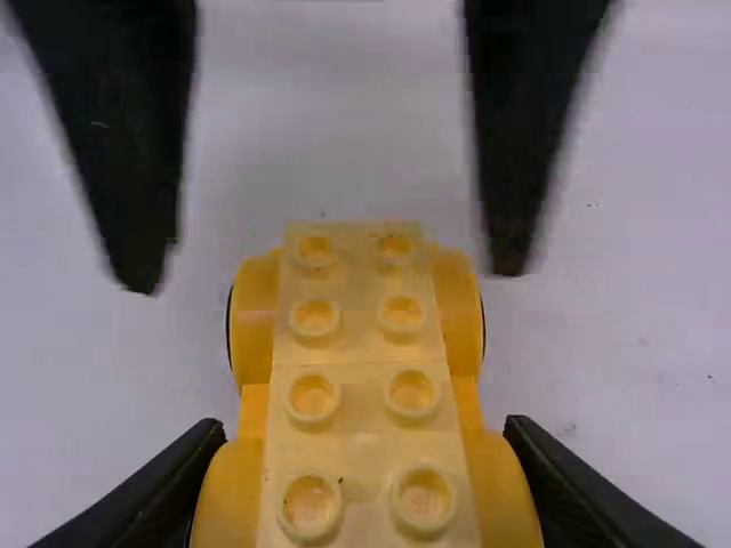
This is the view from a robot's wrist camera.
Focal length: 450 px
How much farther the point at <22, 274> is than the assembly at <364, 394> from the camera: 7 cm.
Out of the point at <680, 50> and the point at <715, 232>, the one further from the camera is the point at <680, 50>.
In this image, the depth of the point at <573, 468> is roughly 7 cm.
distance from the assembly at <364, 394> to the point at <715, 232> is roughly 16 cm
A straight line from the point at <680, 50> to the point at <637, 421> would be 24 cm long.
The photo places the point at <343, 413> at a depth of 7 cm.
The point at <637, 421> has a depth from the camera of 11 cm.
